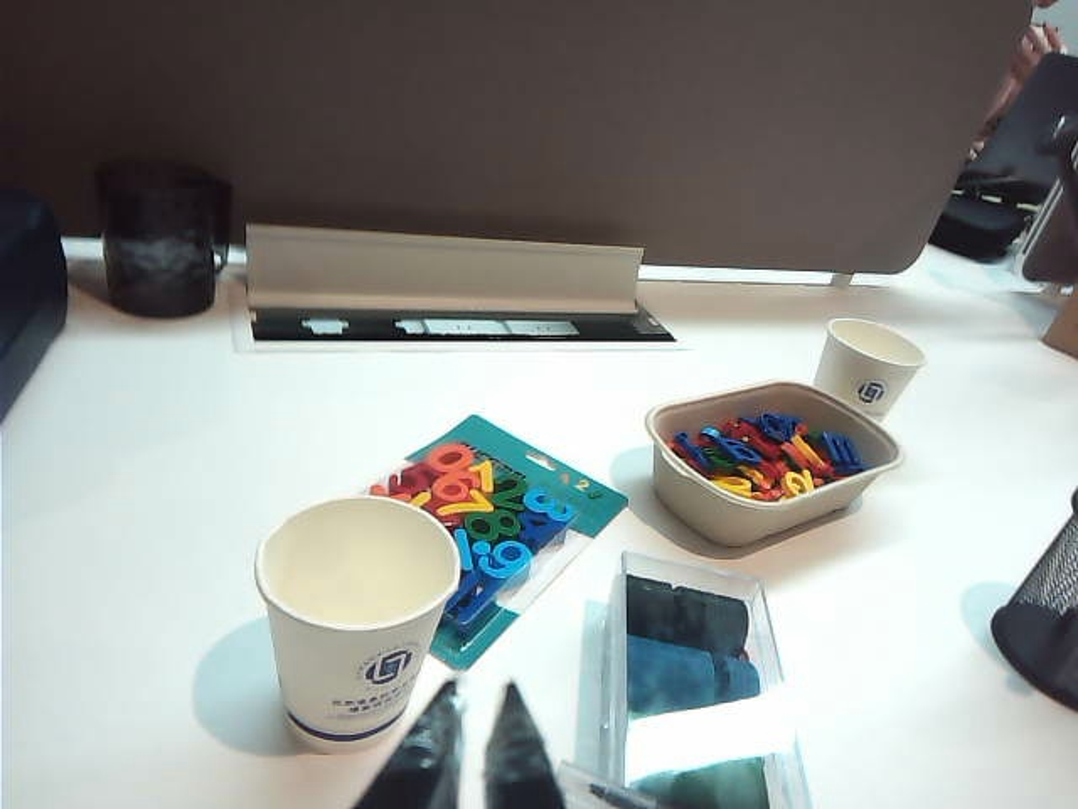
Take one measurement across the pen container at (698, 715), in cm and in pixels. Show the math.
Real span ≈ 7.9 cm
Edges: (603, 680), (782, 680)
Span in the image = 782 - 603 = 179 px
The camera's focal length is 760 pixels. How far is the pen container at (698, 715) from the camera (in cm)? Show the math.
Depth = focal length × real span / span in the image = 760 × 7.9 / 179 = 33.5 cm
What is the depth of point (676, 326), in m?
0.755
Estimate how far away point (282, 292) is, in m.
0.644
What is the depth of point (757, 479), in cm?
50.4
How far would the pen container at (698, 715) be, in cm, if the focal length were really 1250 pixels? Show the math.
Depth = focal length × real span / span in the image = 1250 × 7.9 / 179 = 55.2 cm
